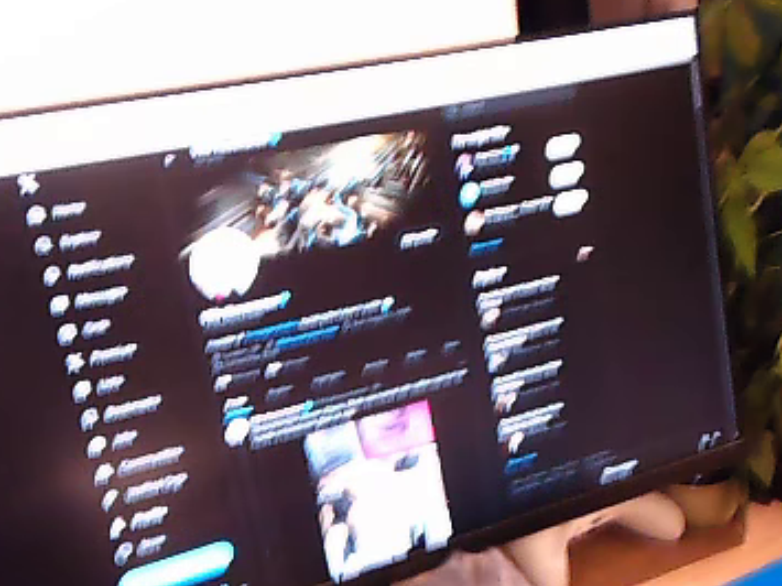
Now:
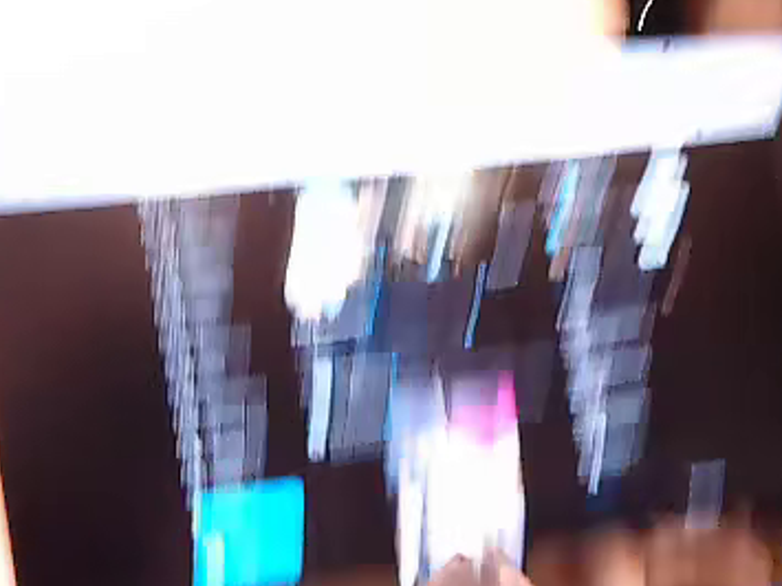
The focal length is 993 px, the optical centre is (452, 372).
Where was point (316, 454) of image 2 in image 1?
[235, 442]
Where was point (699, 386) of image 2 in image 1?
[607, 352]
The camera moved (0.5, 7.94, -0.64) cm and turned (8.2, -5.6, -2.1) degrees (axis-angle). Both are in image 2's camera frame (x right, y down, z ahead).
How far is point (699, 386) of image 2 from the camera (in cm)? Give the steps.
Same point in image 1: (607, 352)
Lens distortion: small
Without the rotation = (607, 352) rotated by (-8.2, 5.6, 2.1) degrees = (708, 504)
Shift in y = 504 - 386 = 118 px
Pixels from centre = 504 - 372 = 132 px
Depth = (focal length × move down - pixels from centre × move ahead) / shift = (993 × 7.94 - 132 × (-0.64)) / 118 = (7884.42 - (-84.48)) / 118 = 7968.9 / 118 = 67.5 cm
